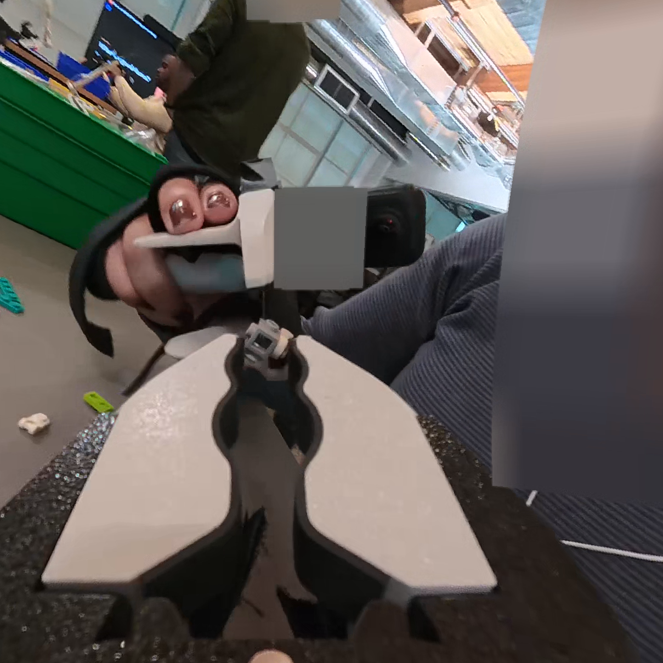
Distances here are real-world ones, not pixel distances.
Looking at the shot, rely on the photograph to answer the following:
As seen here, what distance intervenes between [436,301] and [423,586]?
1.163 feet

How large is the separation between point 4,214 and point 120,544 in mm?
489

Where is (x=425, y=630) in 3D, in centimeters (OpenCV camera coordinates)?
(1.3, 4.2, 6.0)

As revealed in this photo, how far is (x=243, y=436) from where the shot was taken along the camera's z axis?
1.024 ft

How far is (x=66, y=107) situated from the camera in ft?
1.31

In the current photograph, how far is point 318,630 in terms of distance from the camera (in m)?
0.19

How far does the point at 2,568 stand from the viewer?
0.06 metres

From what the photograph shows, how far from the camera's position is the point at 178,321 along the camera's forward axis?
24.3 cm

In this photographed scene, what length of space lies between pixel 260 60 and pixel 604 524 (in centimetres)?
175.1

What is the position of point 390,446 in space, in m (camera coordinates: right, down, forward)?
(0.011, 0.023, 0.088)

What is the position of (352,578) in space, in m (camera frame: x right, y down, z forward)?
(0.003, 0.038, 0.066)

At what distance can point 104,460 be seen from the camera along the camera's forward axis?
7.5 cm

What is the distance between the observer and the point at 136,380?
0.945 feet

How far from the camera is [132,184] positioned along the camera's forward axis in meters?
0.45

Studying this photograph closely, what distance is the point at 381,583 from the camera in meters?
0.06
